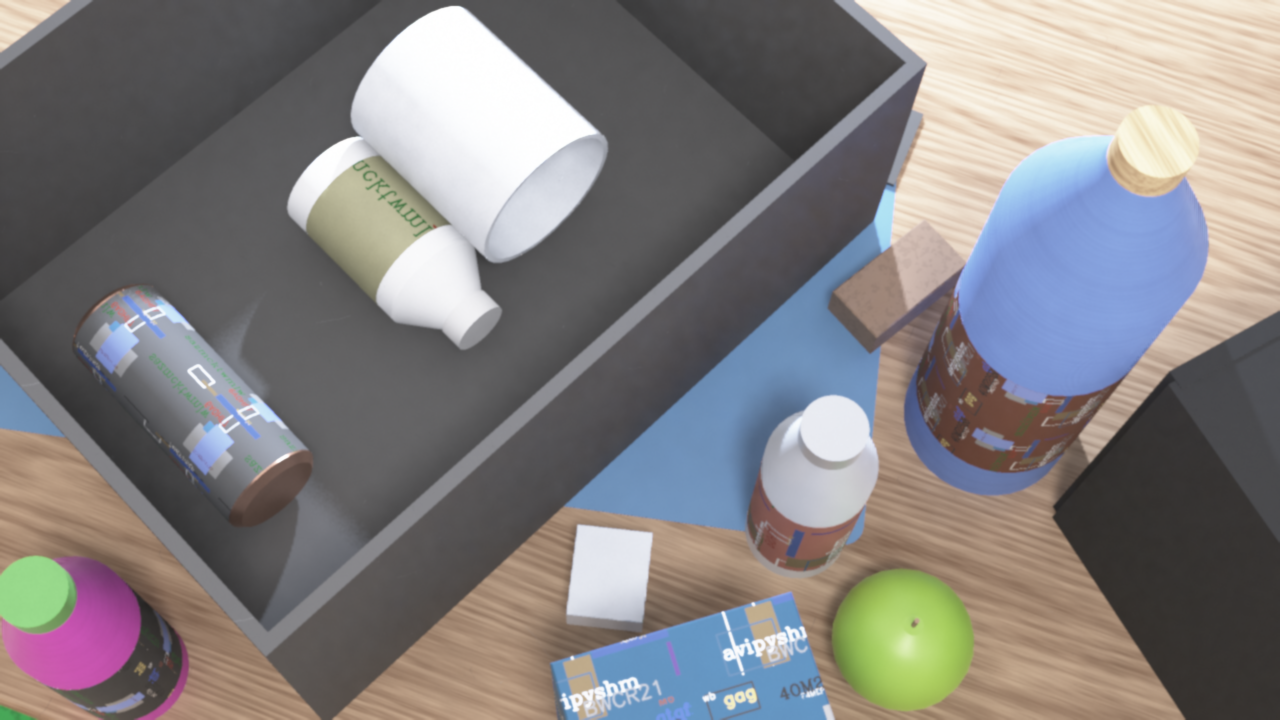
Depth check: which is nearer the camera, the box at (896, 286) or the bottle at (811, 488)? The bottle.
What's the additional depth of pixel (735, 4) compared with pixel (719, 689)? About 0.199 m.
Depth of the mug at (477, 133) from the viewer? About 0.871 m.
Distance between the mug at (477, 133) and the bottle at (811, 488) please About 0.246 m.
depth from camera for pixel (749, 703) About 0.711 m.
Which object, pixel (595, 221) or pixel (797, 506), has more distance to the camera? Pixel (595, 221).
